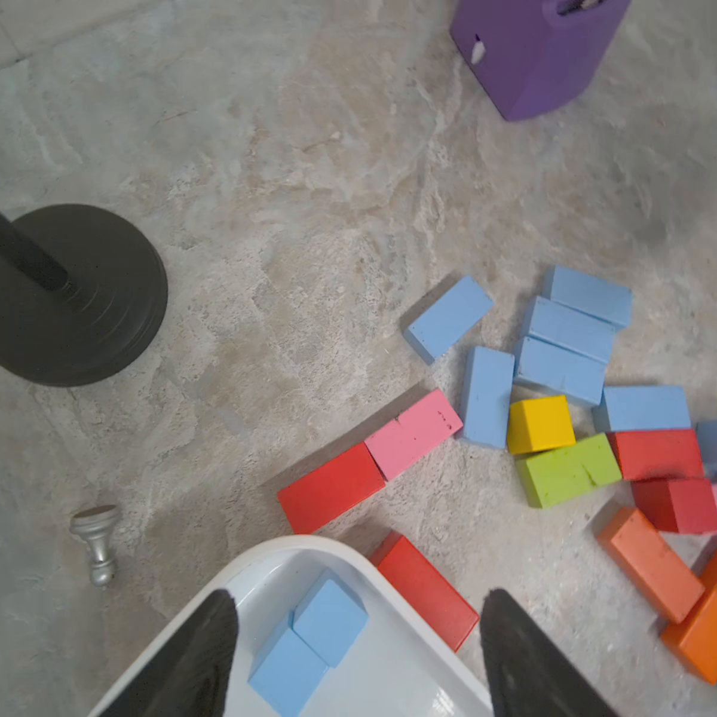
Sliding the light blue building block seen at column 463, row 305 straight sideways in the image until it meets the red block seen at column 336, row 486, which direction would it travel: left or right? left
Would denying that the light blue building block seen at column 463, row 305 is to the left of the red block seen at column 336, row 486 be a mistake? no
